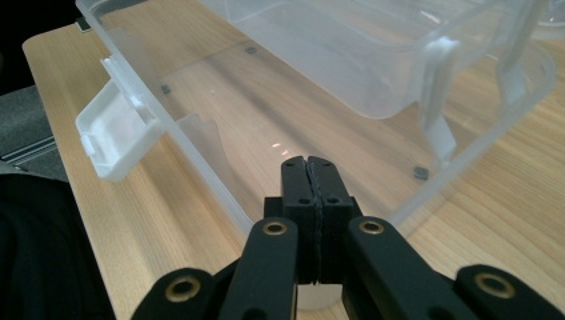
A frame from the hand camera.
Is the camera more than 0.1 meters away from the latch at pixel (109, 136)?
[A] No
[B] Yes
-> [B] Yes
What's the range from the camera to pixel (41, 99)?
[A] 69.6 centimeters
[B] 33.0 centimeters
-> [B] 33.0 centimeters
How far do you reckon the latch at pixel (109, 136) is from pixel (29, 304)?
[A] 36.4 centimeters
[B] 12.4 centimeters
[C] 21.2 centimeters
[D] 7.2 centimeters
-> [B] 12.4 centimeters
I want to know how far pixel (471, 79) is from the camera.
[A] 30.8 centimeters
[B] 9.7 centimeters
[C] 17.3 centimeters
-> [A] 30.8 centimeters
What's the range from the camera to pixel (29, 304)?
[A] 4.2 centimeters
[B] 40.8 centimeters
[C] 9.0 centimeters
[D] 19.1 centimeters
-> [D] 19.1 centimeters
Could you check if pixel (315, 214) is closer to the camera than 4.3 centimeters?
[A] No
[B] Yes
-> [A] No
